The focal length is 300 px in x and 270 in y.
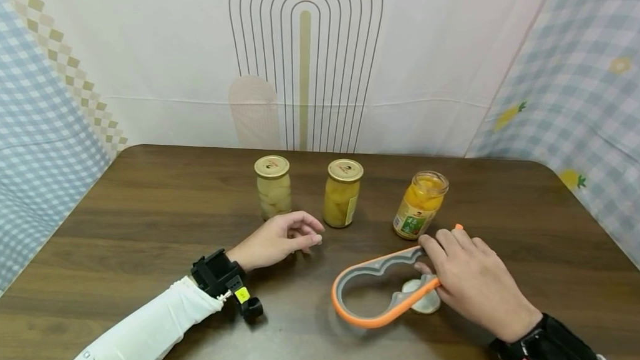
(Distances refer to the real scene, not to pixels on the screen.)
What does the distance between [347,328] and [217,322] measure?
0.183 meters

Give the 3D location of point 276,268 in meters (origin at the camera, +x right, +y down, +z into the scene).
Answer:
(-0.070, 0.159, 0.478)

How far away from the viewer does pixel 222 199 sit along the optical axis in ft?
1.934

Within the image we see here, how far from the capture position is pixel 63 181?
58.1 centimetres

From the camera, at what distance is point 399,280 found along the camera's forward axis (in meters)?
0.467

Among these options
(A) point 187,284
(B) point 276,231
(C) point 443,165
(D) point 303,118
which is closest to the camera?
(A) point 187,284

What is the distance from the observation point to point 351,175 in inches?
18.10

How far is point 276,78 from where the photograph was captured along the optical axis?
55.6 centimetres

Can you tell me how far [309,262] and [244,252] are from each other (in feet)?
0.433

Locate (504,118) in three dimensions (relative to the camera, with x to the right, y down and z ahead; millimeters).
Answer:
(390, -144, 659)

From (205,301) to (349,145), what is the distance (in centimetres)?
47.5

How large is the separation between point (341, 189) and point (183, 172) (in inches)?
14.44

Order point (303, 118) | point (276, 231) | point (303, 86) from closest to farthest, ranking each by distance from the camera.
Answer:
point (276, 231)
point (303, 86)
point (303, 118)

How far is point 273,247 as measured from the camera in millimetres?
411

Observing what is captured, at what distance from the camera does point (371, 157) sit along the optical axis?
0.732 meters

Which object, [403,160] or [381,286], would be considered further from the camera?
[403,160]

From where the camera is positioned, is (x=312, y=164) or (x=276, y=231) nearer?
(x=276, y=231)

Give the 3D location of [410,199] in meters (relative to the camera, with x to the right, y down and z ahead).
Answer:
(0.142, 0.034, 0.479)

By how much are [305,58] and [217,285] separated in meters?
0.431

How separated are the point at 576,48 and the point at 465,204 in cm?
36.8

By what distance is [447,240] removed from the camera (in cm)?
39.7

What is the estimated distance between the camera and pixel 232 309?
16.67 inches

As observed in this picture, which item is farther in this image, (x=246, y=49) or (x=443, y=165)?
(x=443, y=165)
